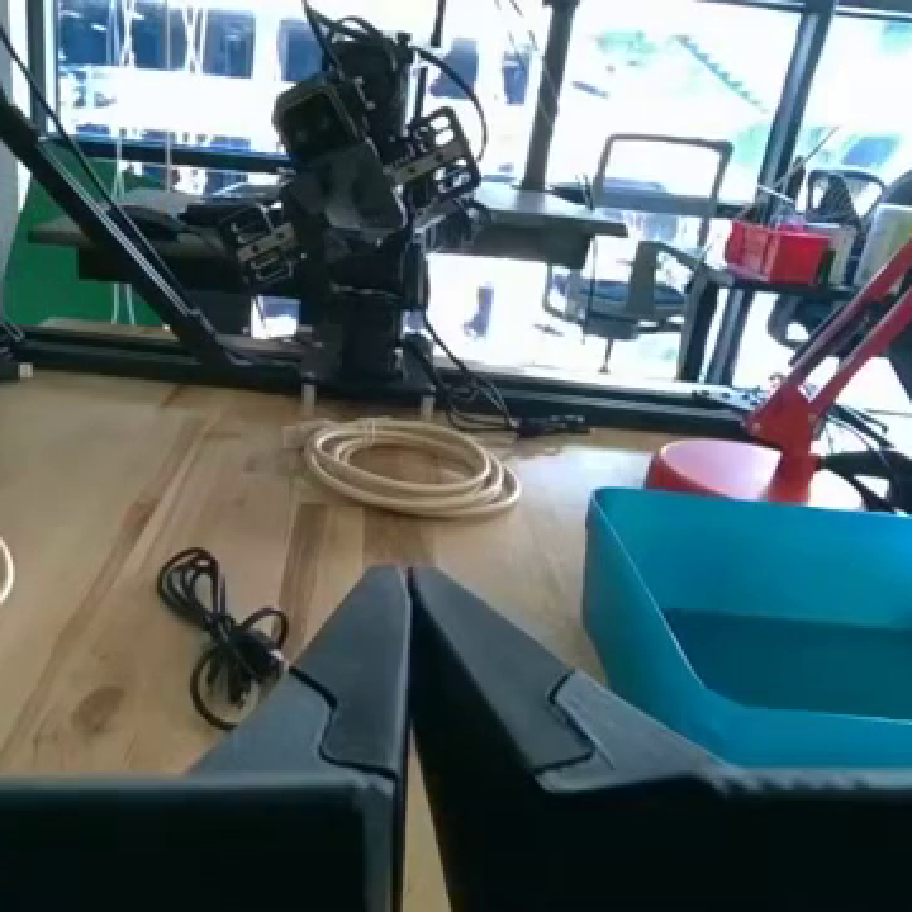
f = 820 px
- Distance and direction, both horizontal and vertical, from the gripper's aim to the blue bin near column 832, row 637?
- Right: 26.4 cm; down: 19.8 cm
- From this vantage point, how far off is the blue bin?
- 45.4 cm
